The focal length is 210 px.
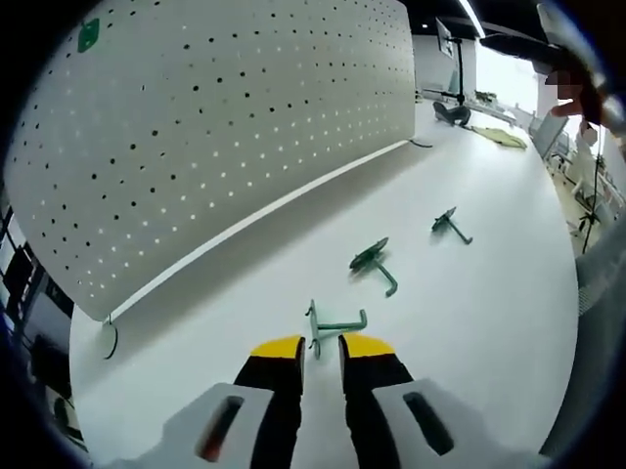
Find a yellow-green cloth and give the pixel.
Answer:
(502, 137)

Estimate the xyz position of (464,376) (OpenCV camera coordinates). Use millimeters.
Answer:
(104, 98, 95)

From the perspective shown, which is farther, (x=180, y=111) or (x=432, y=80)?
(x=432, y=80)

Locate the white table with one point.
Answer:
[490, 322]

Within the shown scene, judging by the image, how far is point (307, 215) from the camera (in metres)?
0.252

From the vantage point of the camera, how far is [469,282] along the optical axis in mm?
150

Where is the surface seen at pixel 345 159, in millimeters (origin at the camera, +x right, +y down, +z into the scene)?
(45, -130, 318)

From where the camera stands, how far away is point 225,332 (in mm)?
150

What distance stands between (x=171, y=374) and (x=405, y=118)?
0.567 metres

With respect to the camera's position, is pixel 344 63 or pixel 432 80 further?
pixel 432 80

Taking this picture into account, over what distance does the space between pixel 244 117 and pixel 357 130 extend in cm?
19.3

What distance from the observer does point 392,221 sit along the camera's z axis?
0.735 feet

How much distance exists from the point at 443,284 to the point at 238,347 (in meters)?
0.180

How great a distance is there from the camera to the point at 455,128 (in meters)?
0.547

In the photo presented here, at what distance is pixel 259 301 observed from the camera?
0.171 meters

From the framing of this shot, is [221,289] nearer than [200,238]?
Yes

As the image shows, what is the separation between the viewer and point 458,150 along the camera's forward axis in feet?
1.240

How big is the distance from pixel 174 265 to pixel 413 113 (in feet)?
1.804

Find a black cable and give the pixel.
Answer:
[115, 343]

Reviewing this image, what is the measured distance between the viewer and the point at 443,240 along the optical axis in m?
0.192

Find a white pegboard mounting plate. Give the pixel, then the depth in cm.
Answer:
[224,127], 17.6 cm
